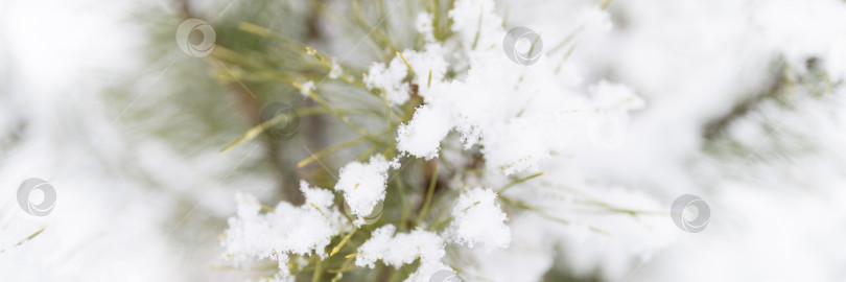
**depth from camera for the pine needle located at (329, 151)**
~7.0 in.

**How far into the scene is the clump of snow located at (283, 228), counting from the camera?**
~6.1 in.

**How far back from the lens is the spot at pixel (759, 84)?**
~8.1 in.

